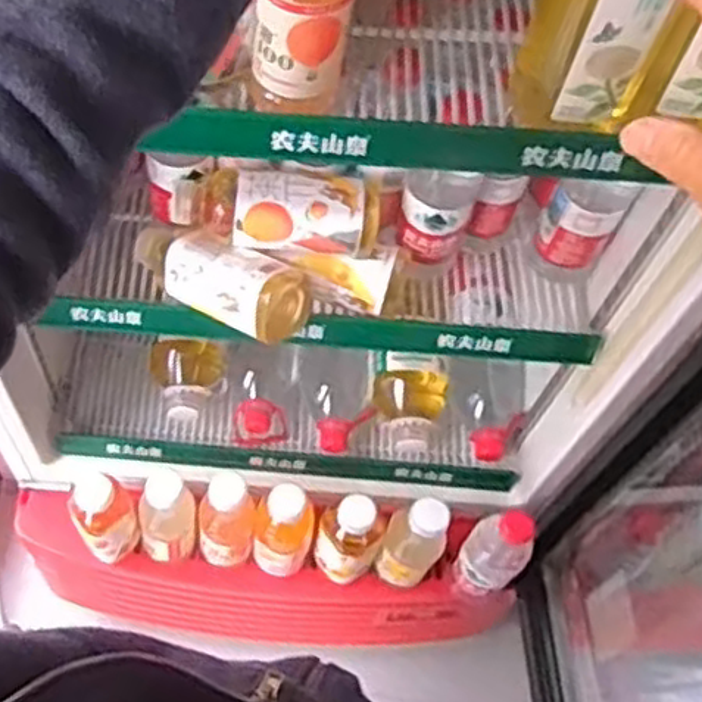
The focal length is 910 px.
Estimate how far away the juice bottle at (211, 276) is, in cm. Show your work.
Edge pixels: (135, 243), (309, 317)
Real size ≈ 17.1 cm
Size in pixels = √((309 − 135)² + (317 − 243)²) = 189 px
Depth = focal length × real size / size in pixels = 910 × 17.1 / 189 = 82.3 cm
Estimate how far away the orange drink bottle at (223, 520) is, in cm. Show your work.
Edge pixels: (231, 471), (222, 568)
Real size ≈ 10.8 cm
Size in pixels = √((231 − 222)² + (568 − 471)²) = 97 px
Depth = focal length × real size / size in pixels = 910 × 10.8 / 97 = 101.3 cm
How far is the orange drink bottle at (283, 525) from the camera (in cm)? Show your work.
Edge pixels: (290, 483), (278, 577)
Real size ≈ 10.5 cm
Size in pixels = √((290 − 278)² + (577 − 483)²) = 95 px
Depth = focal length × real size / size in pixels = 910 × 10.5 / 95 = 100.6 cm
